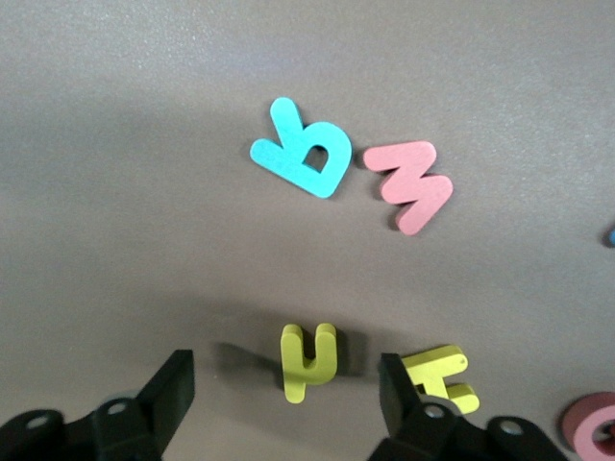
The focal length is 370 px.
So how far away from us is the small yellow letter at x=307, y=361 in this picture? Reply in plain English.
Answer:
The small yellow letter at x=307, y=361 sits 160 mm from the camera.
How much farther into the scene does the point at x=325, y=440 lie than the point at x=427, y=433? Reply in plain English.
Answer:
Measured from the camera, the point at x=325, y=440 sits behind the point at x=427, y=433 by 76 mm.
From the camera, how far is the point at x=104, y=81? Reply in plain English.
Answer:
Seen from the camera, the point at x=104, y=81 lies at a depth of 139 mm.
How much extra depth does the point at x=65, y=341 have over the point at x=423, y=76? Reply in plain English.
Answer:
Seen from the camera, the point at x=65, y=341 lies further off than the point at x=423, y=76 by about 33 mm.
